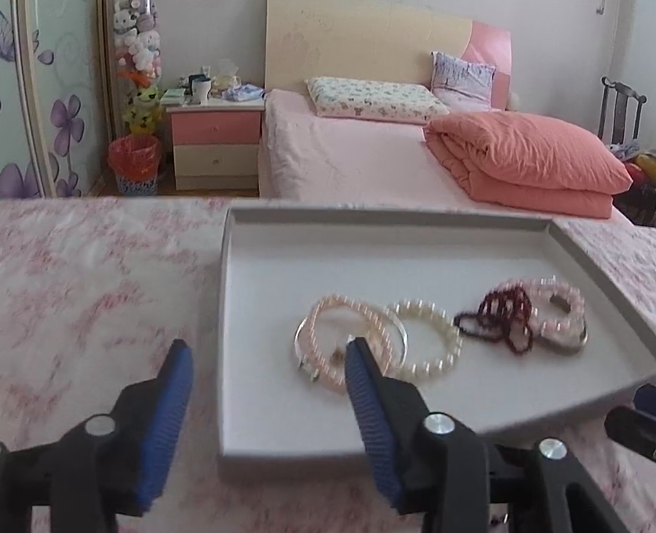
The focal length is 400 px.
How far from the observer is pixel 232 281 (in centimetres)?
28.7

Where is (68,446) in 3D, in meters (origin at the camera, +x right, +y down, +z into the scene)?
(-0.049, 0.037, 0.060)

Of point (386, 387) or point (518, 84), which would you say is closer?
point (386, 387)

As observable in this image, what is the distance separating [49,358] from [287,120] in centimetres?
156.2

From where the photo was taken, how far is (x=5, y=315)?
0.715ft

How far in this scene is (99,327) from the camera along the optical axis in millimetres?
231

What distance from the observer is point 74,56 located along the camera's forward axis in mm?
1358

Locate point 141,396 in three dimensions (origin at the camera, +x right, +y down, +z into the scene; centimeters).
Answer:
(-4.3, 3.1, 8.3)

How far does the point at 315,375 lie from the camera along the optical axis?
0.728ft

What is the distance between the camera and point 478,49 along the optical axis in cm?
201.9

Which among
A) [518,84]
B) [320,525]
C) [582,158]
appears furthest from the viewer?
[518,84]

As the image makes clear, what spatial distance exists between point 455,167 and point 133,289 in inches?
50.67

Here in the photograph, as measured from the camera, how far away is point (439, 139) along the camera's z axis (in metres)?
1.474

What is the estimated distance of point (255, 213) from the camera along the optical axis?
31.4 cm

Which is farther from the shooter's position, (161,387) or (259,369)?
(259,369)

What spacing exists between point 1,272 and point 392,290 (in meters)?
0.324

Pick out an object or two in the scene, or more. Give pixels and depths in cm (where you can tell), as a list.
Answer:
- bed [369, 154]: 140.0 cm
- grey shallow tray [265, 433]: 19.3 cm
- pink pearl bracelet [324, 329]
- folded orange quilt [525, 160]: 111.1 cm
- nightstand [217, 141]: 182.3 cm
- dark red bead string [499, 319]

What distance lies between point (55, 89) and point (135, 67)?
1.711 ft
